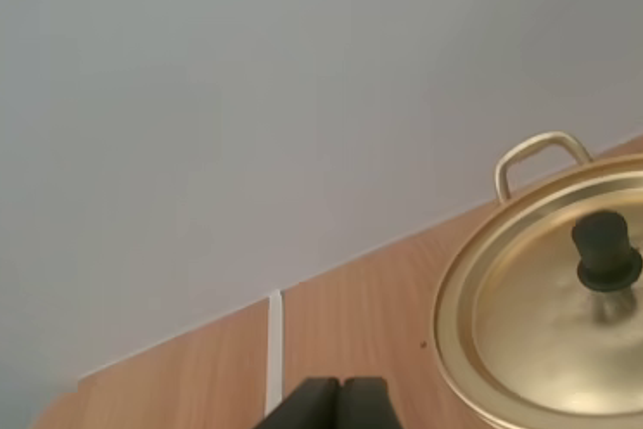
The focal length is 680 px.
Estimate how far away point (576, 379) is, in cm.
26.1
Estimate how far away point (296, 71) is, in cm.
42.6
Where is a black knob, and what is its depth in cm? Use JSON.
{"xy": [611, 263], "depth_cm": 27.8}
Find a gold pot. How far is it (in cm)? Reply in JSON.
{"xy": [635, 315], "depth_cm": 26.9}
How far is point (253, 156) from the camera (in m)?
0.46
